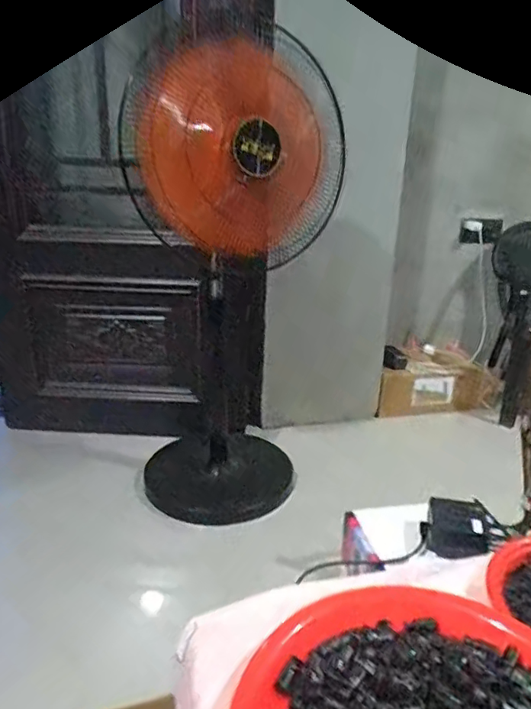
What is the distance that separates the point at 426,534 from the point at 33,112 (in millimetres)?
1012

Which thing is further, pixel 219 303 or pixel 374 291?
pixel 374 291

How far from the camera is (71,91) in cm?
120.7

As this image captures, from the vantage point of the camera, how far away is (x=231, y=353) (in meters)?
1.497

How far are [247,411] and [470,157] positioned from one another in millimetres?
1039

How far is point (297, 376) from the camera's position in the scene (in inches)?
64.11

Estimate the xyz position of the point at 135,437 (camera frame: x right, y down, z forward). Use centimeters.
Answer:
(-38.6, 24.5, 161.8)

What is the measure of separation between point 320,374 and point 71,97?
38.40 inches

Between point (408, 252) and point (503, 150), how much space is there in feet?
1.347

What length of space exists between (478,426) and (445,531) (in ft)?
3.558

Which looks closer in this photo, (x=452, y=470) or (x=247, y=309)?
(x=247, y=309)

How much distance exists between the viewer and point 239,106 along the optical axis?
102.4 centimetres

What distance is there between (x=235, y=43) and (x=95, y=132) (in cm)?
52.7

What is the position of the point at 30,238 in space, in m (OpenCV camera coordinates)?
(-0.479, -0.235, 1.112)

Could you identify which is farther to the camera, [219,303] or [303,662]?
[219,303]

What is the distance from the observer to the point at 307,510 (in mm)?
1796

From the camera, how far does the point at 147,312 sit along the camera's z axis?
1477 millimetres

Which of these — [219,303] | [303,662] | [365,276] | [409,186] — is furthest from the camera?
[409,186]

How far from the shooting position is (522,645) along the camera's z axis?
410mm

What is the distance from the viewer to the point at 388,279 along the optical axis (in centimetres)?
157.3

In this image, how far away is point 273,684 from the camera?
1.258ft

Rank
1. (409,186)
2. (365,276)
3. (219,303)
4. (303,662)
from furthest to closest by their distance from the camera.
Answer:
(409,186) → (365,276) → (219,303) → (303,662)

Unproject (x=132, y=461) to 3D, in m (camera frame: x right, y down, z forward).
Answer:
(-0.398, 0.320, 1.631)
